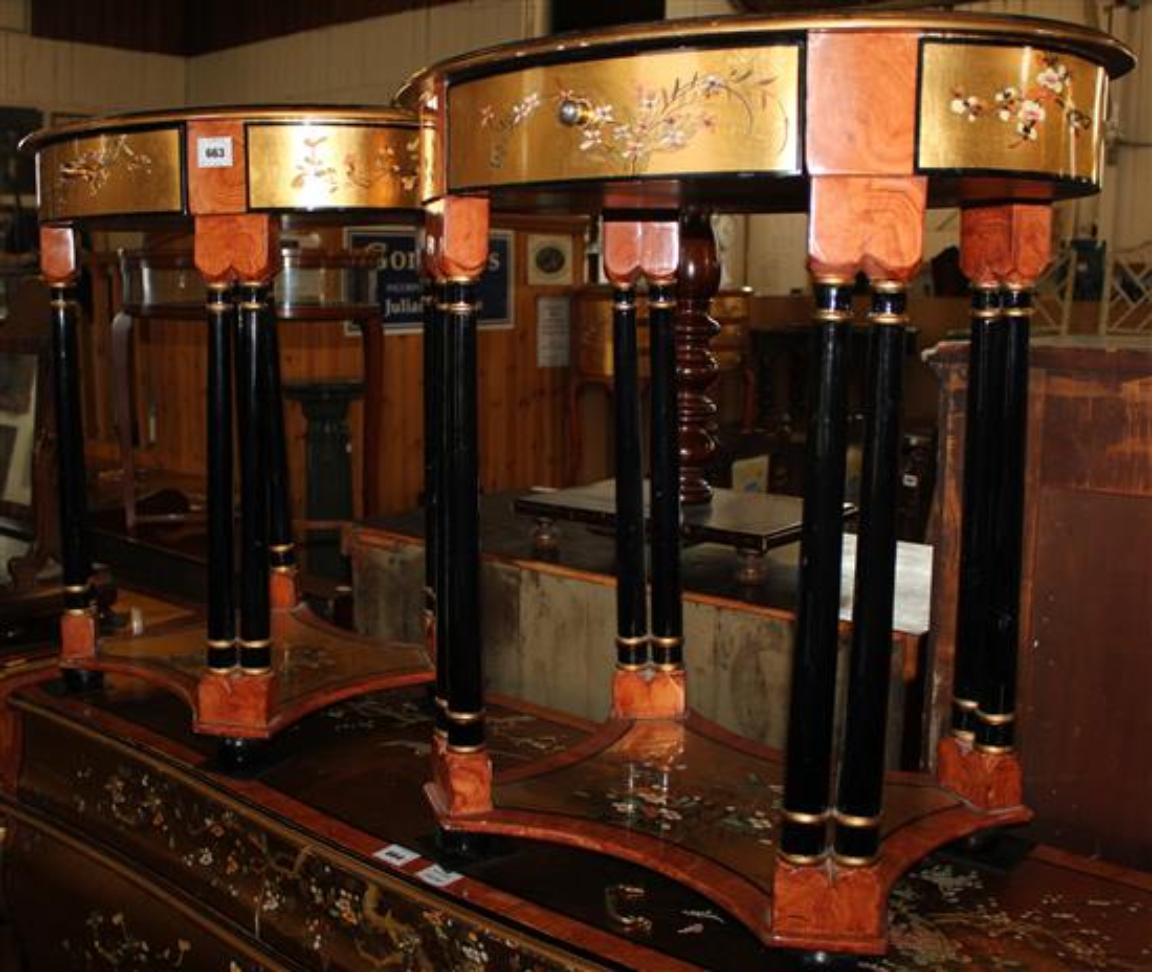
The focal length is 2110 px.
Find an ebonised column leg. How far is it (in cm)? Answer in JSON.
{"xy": [817, 585], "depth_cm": 161.7}
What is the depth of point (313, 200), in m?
2.027
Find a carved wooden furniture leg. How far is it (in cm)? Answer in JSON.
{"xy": [459, 516], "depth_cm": 182.5}
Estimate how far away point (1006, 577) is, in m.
1.869
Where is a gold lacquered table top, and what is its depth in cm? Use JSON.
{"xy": [780, 30], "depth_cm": 155.4}
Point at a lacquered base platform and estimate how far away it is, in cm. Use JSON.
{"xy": [721, 828], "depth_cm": 188.9}
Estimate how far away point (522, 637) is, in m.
2.576
